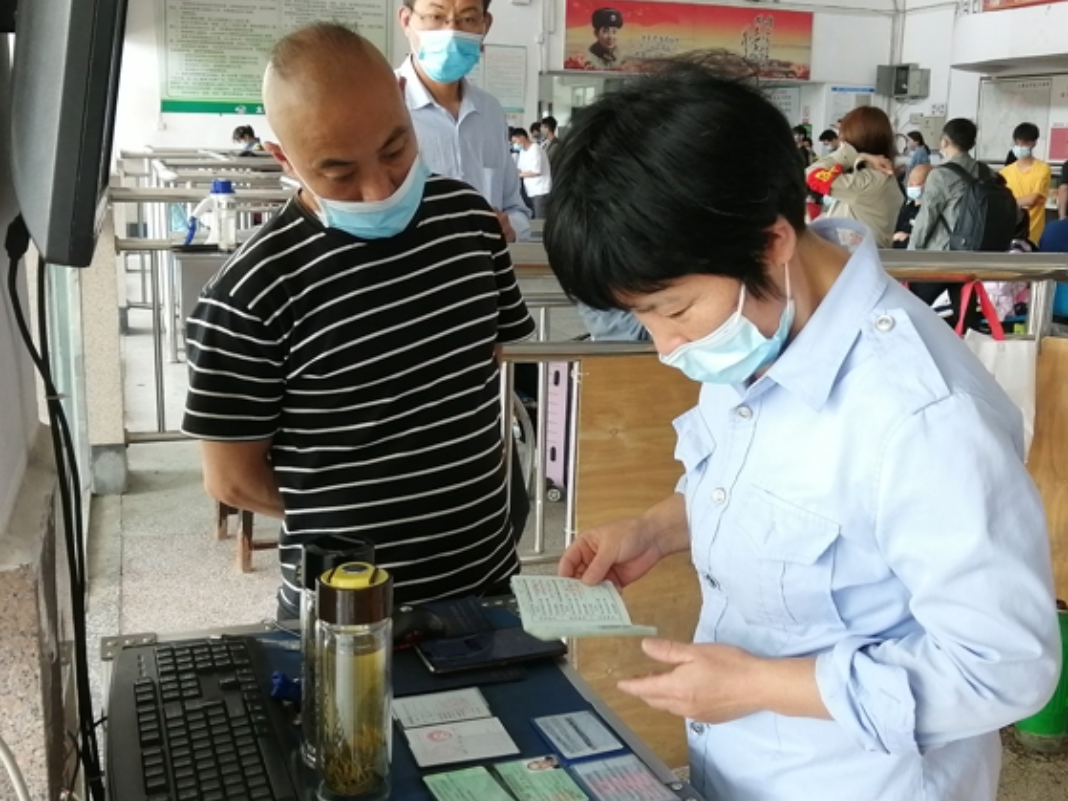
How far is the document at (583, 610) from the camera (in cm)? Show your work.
Edge pixels: (526, 632), (652, 627)
Actual span ~ 11.8 cm
Apparent span = sqrt((652 - 526)**2 + (632 - 627)**2) = 126 px
Focal length ~ 1120 px
Distance from the camera = focal length * actual span / apparent span = 1120 * 11.8 / 126 = 104.9 cm
